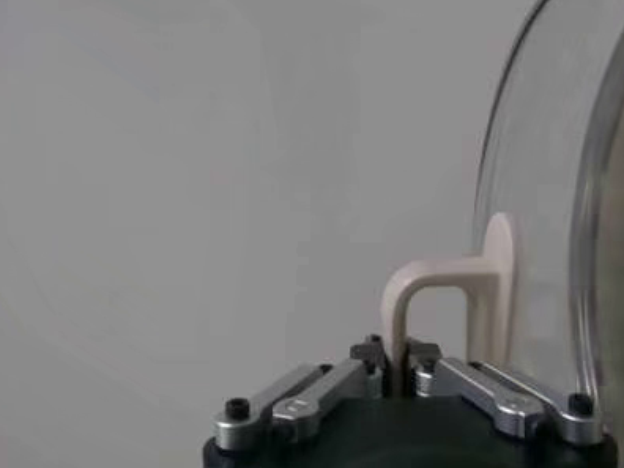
What's the distance to the surface at (448,204) from the camera position?
Answer: approx. 51.0cm
How far is the surface at (200,194) from the surface at (158,248)?
Answer: approx. 7.2cm
Range to the surface at (200,194)?
Answer: approx. 54.5cm
How far back from the lens is the surface at (0,5)?
Answer: approx. 54.6cm
What is the direct line distance between the surface at (153,249) and the surface at (159,467)?
Answer: approx. 23.4cm
How far is the surface at (221,278) from the surface at (448,204)?
Answer: approx. 24.5cm
What depth does the camera see the surface at (158,248) at?
Answer: approx. 55.6cm
What is the distance between the camera and the surface at (159,467)?
Answer: approx. 57.5cm
